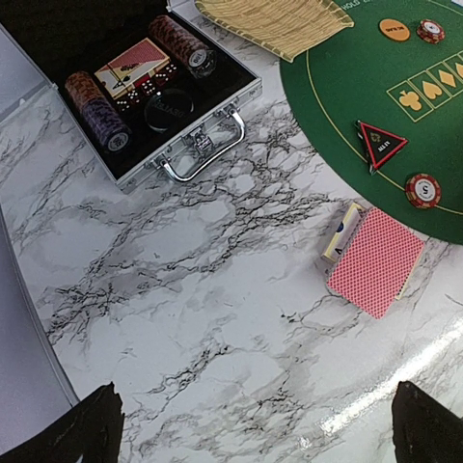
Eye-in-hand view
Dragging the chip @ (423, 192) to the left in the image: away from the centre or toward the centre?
toward the centre
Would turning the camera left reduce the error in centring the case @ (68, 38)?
yes
